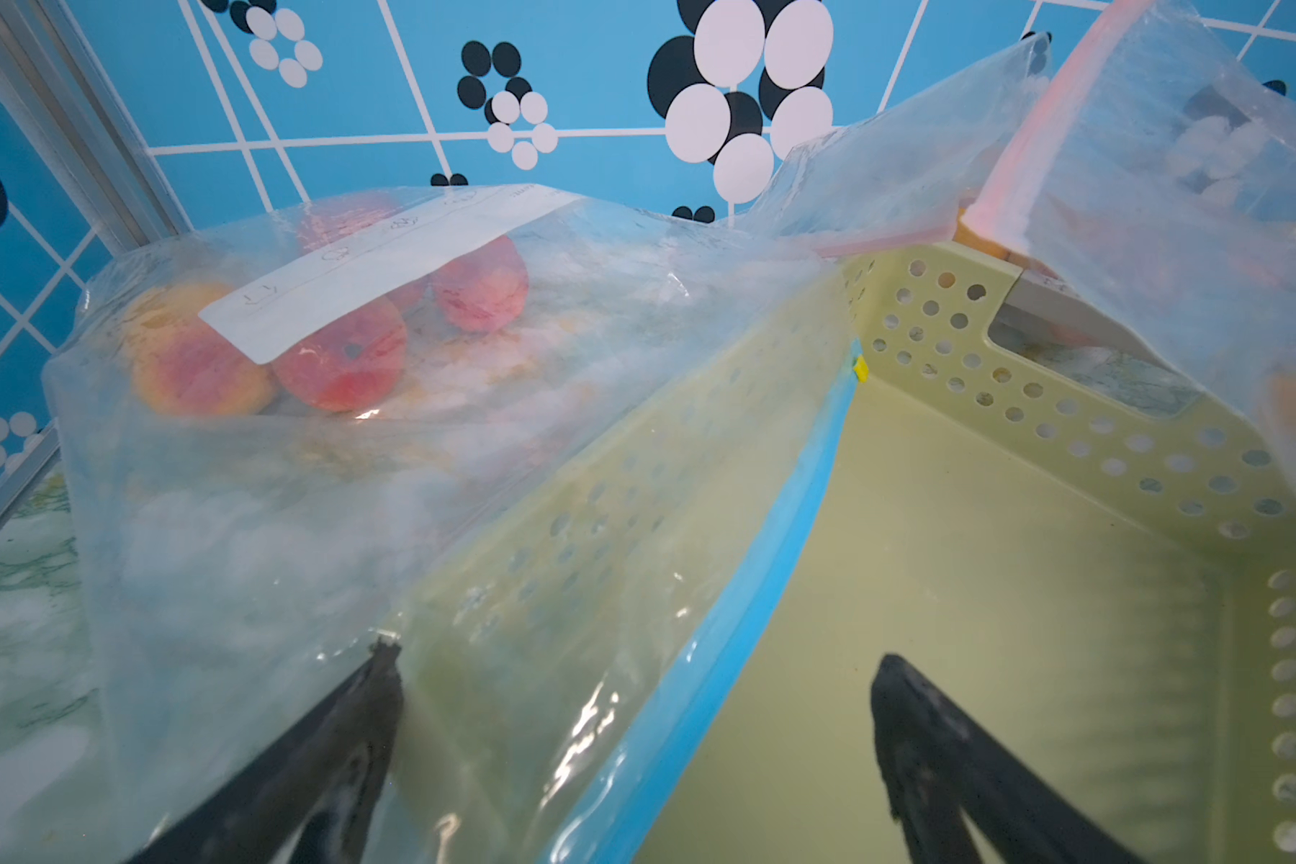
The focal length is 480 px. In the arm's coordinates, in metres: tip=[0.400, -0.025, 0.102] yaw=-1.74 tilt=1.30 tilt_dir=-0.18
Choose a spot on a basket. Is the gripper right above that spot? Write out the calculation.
Basket: at (960, 569)
Spot straight below the gripper: (615, 798)
Gap right in the picture ≈ 0.155 m
Gap up in the picture ≈ 0.078 m
Picture right, in the arm's axes = (cos(yaw), sin(yaw)) = (cos(-1.74), sin(-1.74)) = (-0.168, -0.986)
Picture up, in the arm's axes = (-sin(yaw), cos(yaw)) = (0.986, -0.168)
Move = gap right × picture right + gap up × picture up = 0.155 × (-0.168, -0.986) + 0.078 × (0.986, -0.168) = (0.051, -0.166) m
New position = tip + move = (0.400, -0.025) + (0.051, -0.166) = (0.451, -0.191) m
Length of the move = √(0.051² + (-0.166)²) = 0.174 m
Lined up (within 0.02 m)? 0.174 ≥ 0.02, so no
